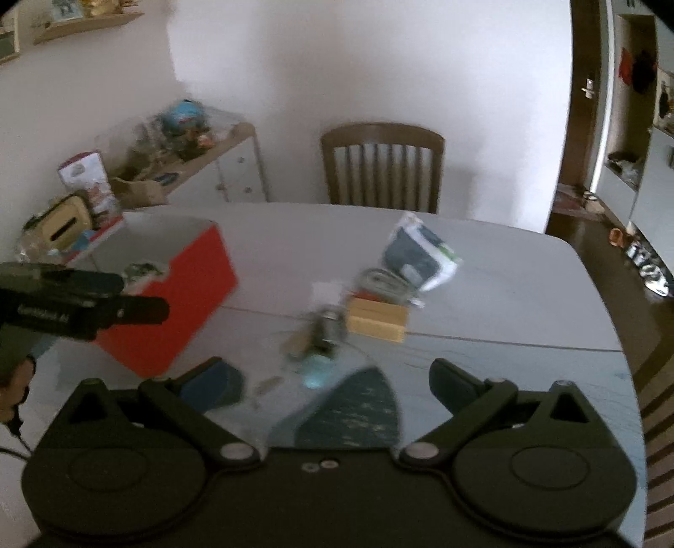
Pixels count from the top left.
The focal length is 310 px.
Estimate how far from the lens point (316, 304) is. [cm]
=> 39.0
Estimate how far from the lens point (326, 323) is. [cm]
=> 33.0
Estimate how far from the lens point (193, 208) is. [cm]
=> 69.5
